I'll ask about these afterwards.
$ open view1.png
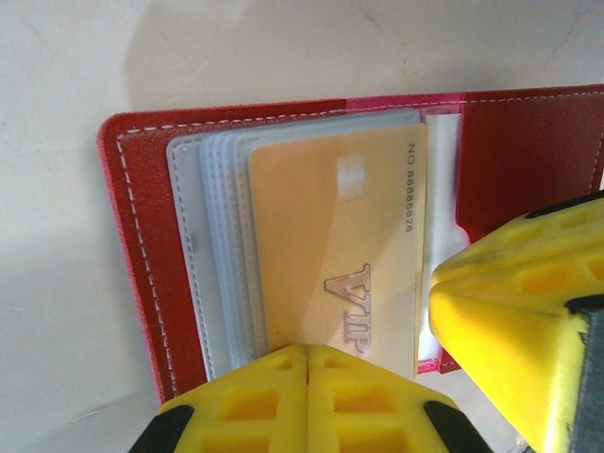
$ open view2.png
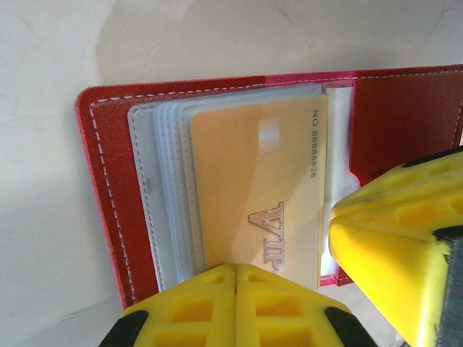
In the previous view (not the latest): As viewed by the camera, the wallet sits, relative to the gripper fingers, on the right.
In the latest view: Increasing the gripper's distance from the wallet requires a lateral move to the left.
